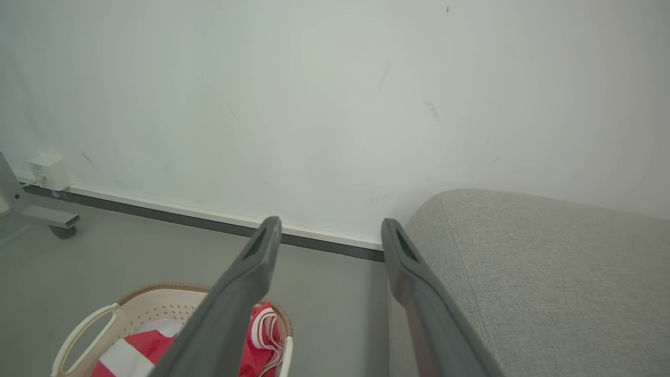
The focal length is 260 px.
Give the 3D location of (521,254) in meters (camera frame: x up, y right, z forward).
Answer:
(-0.053, 0.221, 0.290)

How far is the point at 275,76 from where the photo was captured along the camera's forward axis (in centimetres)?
52.0

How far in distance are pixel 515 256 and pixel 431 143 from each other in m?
0.323

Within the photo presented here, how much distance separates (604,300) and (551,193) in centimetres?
42.6

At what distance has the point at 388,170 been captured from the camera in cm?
59.6

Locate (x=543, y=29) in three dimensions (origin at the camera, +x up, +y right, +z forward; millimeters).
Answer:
(305, 358, 402)

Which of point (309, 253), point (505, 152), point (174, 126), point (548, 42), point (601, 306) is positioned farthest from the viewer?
point (309, 253)

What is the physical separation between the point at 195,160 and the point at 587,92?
0.869 meters

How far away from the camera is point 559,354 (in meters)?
0.196

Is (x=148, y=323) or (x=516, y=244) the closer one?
(x=516, y=244)

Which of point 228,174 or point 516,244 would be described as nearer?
point 516,244

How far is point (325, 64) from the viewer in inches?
19.42

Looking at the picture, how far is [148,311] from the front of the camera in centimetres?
44.6

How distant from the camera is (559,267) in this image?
26.7cm

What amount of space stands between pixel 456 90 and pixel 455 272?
1.190ft

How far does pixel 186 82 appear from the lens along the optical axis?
0.555m

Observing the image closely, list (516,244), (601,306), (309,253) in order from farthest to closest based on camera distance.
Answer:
(309,253)
(516,244)
(601,306)

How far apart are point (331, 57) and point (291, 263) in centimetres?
51.7

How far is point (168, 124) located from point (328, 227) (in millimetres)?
485

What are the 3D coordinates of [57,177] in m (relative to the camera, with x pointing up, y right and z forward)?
(0.095, -0.842, 0.734)

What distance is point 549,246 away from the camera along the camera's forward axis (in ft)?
0.965

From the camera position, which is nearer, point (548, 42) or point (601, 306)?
point (601, 306)

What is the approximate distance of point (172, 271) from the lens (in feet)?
2.143
